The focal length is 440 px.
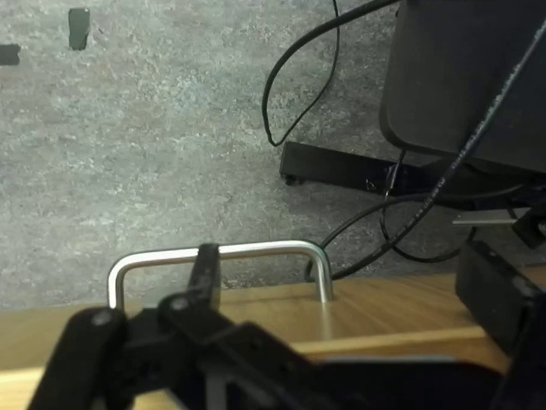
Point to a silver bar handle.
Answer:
(262, 249)

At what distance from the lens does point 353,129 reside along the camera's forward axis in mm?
978

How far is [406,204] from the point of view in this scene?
3.136 feet

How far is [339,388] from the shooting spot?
0.078 m

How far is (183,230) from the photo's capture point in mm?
939

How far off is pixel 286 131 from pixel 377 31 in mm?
306

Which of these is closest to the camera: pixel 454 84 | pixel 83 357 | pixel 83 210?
pixel 83 357

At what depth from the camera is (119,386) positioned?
108 mm

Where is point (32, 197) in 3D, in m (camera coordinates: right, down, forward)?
(-0.519, -0.016, 0.931)

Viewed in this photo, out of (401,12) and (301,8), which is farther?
(301,8)

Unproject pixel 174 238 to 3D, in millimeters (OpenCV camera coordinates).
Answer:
(-211, 72, 936)

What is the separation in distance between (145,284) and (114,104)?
0.398 metres

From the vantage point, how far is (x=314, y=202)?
957 mm

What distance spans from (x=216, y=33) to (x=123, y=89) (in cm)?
24.2

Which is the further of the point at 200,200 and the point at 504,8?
the point at 200,200

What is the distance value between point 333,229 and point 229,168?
0.849ft

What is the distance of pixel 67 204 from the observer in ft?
3.061

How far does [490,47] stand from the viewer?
24.9cm
